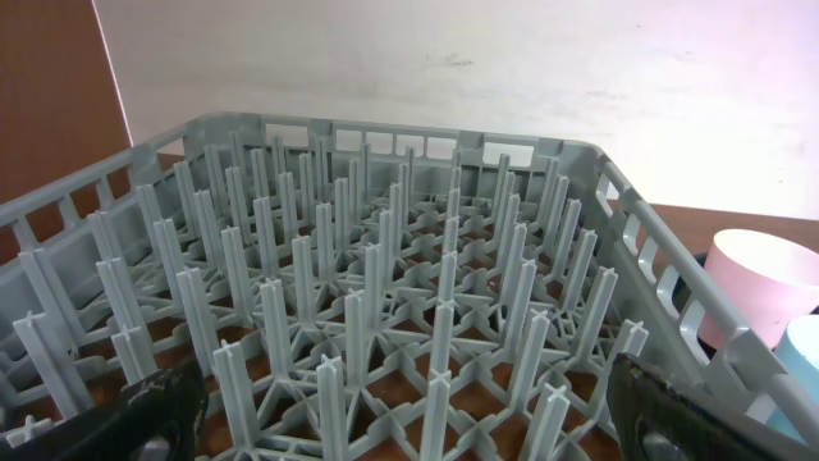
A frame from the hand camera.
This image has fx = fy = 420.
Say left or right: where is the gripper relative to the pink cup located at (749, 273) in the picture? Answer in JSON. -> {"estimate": "left"}
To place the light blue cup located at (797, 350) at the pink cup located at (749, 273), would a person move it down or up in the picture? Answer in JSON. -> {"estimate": "up"}
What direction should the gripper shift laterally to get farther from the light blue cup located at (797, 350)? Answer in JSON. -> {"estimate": "left"}
